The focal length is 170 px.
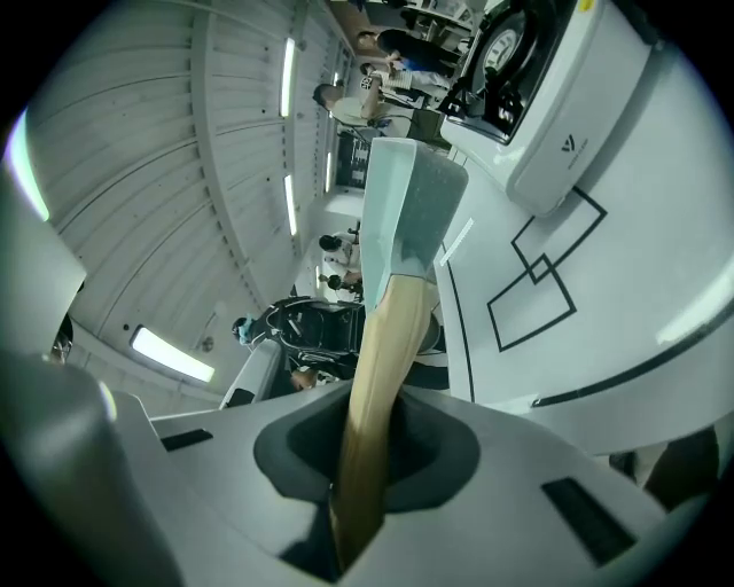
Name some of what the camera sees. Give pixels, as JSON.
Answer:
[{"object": "pan", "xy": [407, 195]}, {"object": "handle", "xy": [379, 367]}, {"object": "stove", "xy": [539, 69]}]

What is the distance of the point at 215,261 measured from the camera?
1.94 meters

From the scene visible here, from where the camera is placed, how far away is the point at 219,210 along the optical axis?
5.501ft

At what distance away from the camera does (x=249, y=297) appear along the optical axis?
301.3 centimetres

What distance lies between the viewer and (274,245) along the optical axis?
141.84 inches

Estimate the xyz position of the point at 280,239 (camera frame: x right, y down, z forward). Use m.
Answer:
(-2.162, -1.398, 3.801)

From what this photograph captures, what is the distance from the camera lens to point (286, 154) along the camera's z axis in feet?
9.23

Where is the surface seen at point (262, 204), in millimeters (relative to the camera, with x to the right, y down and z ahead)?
(-2015, -1726, 2708)

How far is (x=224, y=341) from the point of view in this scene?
235.7 cm

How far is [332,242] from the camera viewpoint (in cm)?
215.5

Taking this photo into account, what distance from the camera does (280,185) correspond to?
309.6cm
